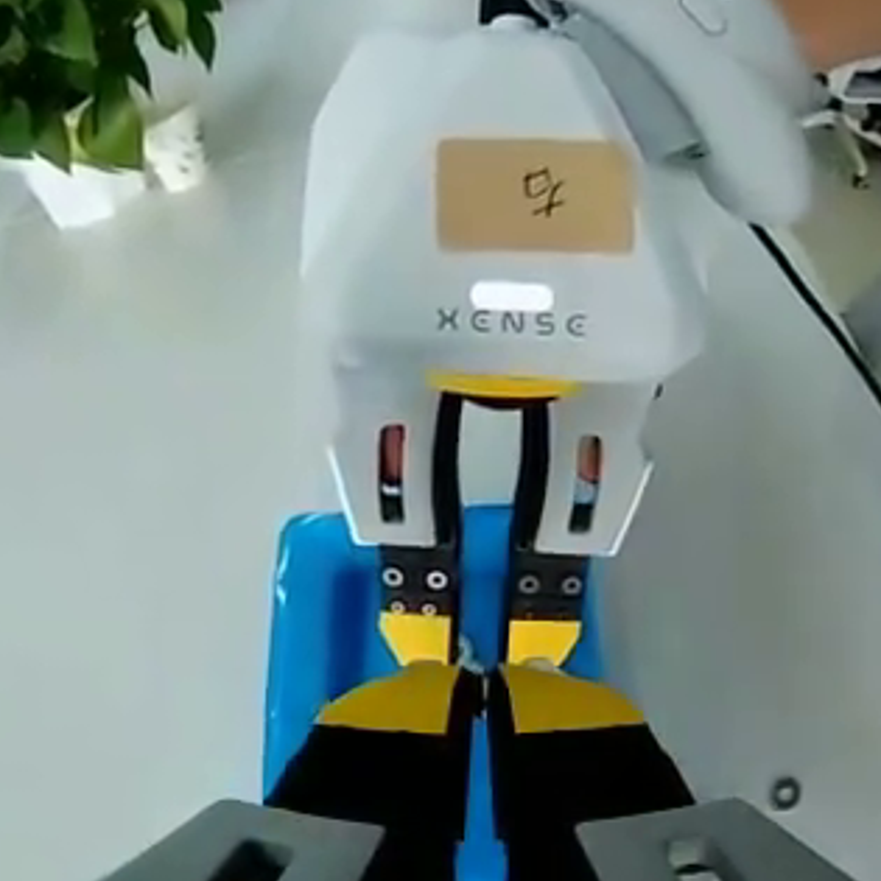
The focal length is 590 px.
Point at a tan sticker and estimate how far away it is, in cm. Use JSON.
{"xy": [510, 194], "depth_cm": 7.3}
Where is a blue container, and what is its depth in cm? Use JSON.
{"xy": [331, 647], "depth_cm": 24.1}
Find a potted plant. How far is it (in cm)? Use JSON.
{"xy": [46, 88], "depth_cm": 32.9}
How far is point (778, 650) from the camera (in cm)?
23.0
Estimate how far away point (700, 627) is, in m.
0.242
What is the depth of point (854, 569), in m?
0.248
